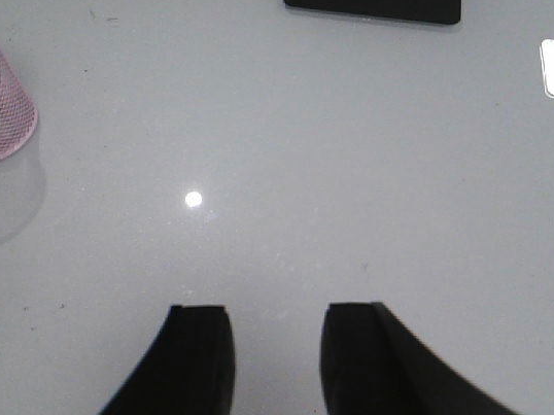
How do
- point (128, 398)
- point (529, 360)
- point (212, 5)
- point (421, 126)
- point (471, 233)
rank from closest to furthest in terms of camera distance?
point (128, 398) → point (529, 360) → point (471, 233) → point (421, 126) → point (212, 5)

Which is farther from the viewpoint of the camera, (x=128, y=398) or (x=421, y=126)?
(x=421, y=126)

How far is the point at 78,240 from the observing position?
35.4 cm

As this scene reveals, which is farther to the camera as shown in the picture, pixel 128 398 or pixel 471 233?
pixel 471 233

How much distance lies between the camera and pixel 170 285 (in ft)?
1.104

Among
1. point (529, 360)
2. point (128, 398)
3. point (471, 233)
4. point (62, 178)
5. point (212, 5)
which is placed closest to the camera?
point (128, 398)

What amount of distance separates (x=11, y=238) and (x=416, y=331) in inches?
11.07

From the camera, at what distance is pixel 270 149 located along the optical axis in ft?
1.298

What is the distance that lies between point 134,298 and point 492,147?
0.943 ft

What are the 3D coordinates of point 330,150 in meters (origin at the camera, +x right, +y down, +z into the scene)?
(0.041, -0.044, 0.395)

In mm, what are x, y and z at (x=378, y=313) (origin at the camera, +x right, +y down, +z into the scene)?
(21, 22, 105)

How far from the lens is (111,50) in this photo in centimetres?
45.3

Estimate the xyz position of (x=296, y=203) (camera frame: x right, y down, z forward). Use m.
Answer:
(0.014, -0.003, 0.370)

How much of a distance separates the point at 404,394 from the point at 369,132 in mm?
340

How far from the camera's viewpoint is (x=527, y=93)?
0.426 metres

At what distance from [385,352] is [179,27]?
0.438m

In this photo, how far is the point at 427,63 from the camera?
44.5 centimetres

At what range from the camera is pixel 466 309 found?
0.329 meters

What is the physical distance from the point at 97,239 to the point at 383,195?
8.17 inches

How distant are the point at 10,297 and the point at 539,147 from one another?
1.296 ft

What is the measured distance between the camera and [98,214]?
365mm

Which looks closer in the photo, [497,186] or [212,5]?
[497,186]

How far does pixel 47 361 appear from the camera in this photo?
311mm
